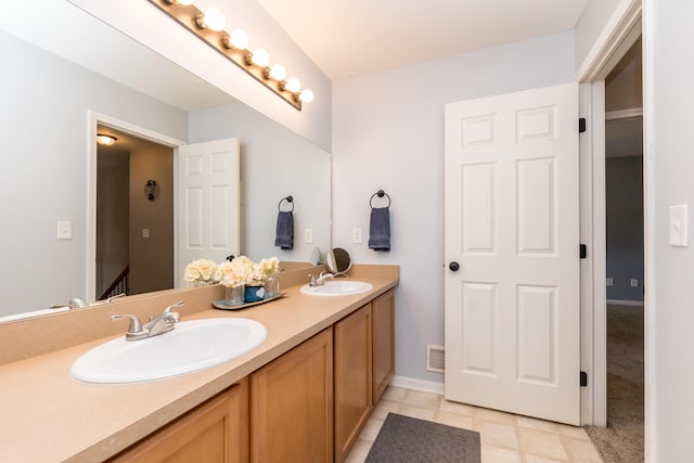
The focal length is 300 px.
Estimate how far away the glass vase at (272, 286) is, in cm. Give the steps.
Endpoints: (273, 275), (273, 296)
Real size: about 11.2 cm
Apparent size = 296 - 275 = 21 px
Distance = focal length * real size / apparent size = 300 * 11.2 / 21 = 160.0 cm
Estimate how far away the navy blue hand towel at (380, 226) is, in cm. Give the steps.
Endpoints: (381, 207), (380, 251)
Real size: about 31.1 cm
Apparent size = sqrt((381 - 380)^2 + (251 - 207)^2) = 44 px
Distance = focal length * real size / apparent size = 300 * 31.1 / 44 = 212.0 cm
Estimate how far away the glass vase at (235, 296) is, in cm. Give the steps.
Endpoints: (235, 286), (235, 305)
Real size: about 8.7 cm
Apparent size = 305 - 286 = 19 px
Distance = focal length * real size / apparent size = 300 * 8.7 / 19 = 137.4 cm
